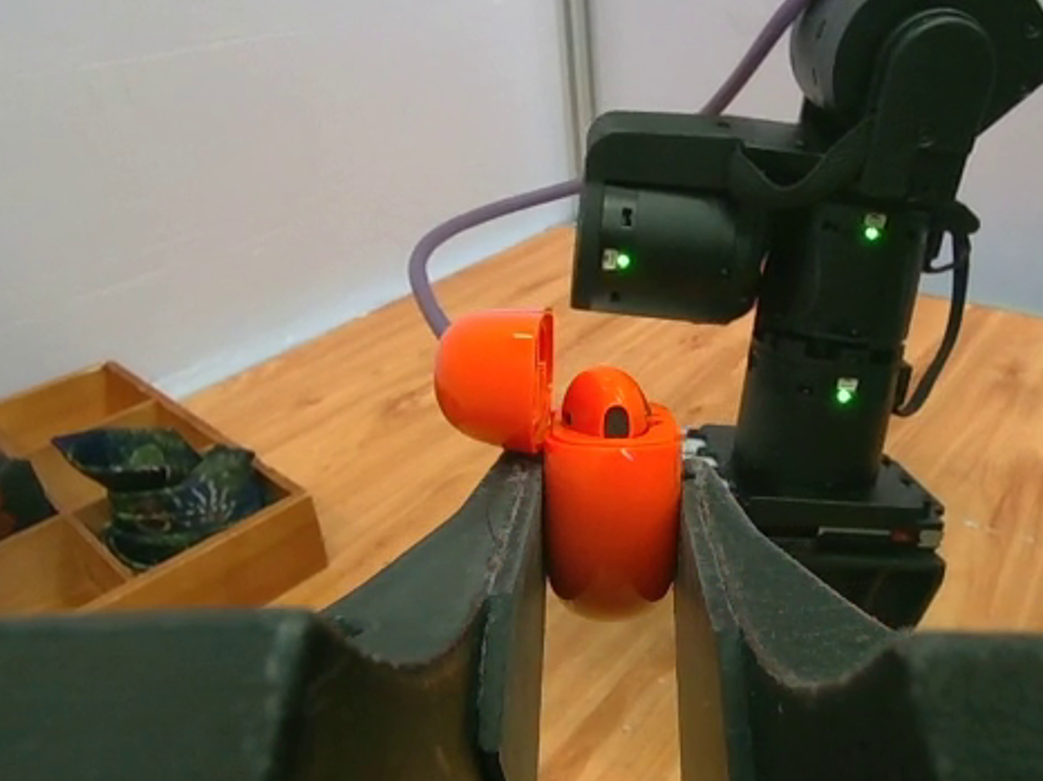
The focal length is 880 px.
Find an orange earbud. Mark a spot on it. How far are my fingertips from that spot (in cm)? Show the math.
Where the fingertips would meet: pixel (613, 470), depth ~ 14.9 cm
Orange earbud: pixel (612, 444), depth ~ 11.9 cm
Forward = object depth - fingertip depth = 11.9 - 14.9 = -3.0 cm
Right of the fingertips ~ 0.0 cm
Down from the fingertips ~ -0.7 cm
Distance = sqrt(forward**2 + right**2 + down**2) = sqrt((-3.0)**2 + 0.0**2 + (-0.7)**2) = 3.1 cm
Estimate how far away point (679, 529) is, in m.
0.122
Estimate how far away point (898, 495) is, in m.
0.322
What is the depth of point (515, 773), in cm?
9.1
